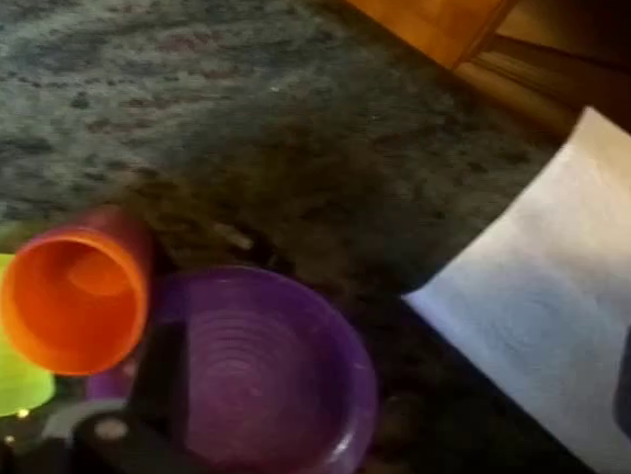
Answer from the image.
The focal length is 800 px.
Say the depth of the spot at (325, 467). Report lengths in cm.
53.9
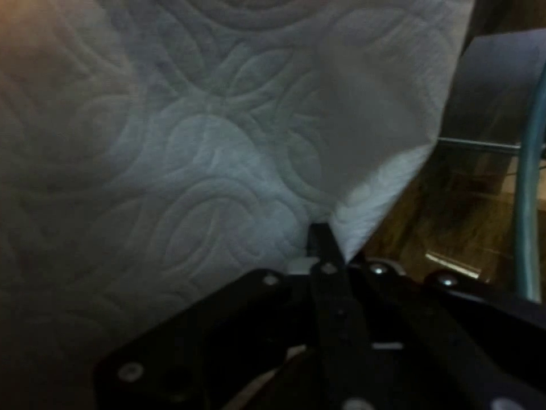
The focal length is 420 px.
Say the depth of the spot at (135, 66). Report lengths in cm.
11.0
